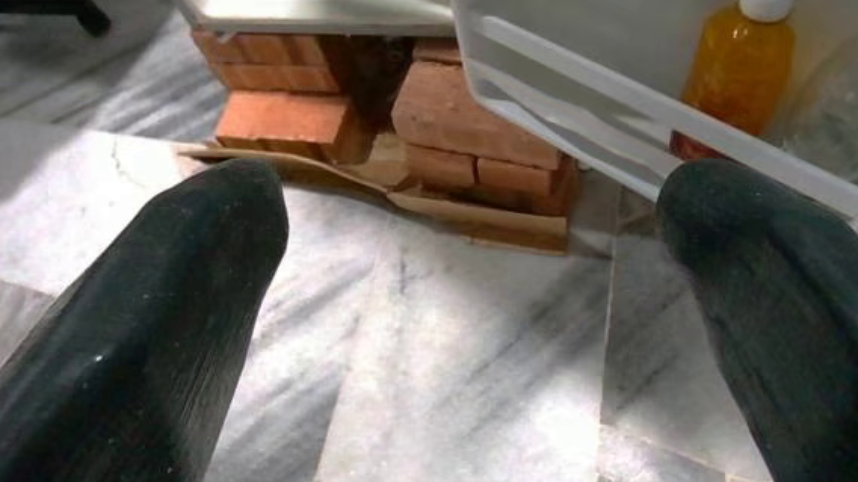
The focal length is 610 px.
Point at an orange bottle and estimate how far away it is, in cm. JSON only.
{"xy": [737, 61], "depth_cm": 39.5}
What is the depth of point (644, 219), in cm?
82.4
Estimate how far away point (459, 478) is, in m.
0.696
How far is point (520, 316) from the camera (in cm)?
78.4
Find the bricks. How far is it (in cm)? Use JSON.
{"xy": [473, 120], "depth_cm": 72.4}
